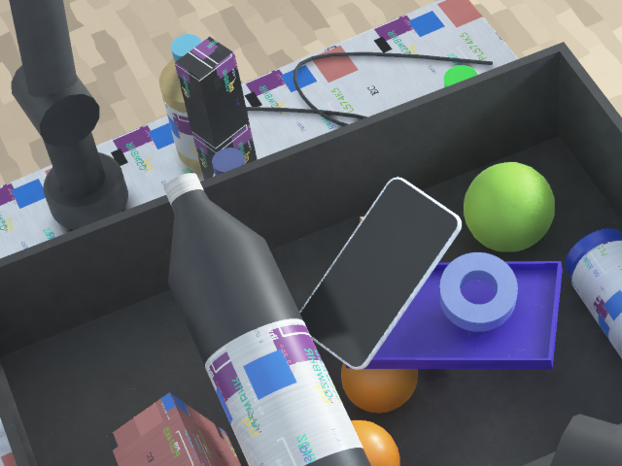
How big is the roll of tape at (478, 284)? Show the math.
True size ≈ 6.8 cm
Endpoints: (478, 252), (478, 331)
Size in the image = 331 - 252 = 79 px
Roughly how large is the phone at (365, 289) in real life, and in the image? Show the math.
True size ≈ 15.4 cm
Endpoints: (326, 348), (430, 197)
Size in the image = √((430 - 326)² + (348 - 197)²) = 183 px
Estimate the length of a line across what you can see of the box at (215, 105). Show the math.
True size ≈ 5.3 cm
Endpoints: (188, 112), (243, 98)
Size in the image = √((243 - 188)² + (112 - 98)²) = 57 px
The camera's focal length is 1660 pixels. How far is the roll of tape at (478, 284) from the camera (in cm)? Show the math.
Depth = focal length × true size / size in the image = 1660 × 6.8 / 79 = 142.9 cm
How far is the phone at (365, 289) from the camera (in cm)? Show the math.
Depth = focal length × true size / size in the image = 1660 × 15.4 / 183 = 139.7 cm
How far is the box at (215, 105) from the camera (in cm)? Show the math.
Depth = focal length × true size / size in the image = 1660 × 5.3 / 57 = 154.4 cm
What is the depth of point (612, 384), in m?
1.444
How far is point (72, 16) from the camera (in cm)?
299.0
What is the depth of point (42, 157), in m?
2.779
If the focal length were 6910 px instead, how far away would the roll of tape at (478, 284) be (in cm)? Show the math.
Depth = focal length × true size / size in the image = 6910 × 6.8 / 79 = 594.8 cm
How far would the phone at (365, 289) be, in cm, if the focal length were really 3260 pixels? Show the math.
Depth = focal length × true size / size in the image = 3260 × 15.4 / 183 = 274.3 cm
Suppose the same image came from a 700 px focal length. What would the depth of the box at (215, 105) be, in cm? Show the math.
Depth = focal length × true size / size in the image = 700 × 5.3 / 57 = 65.1 cm
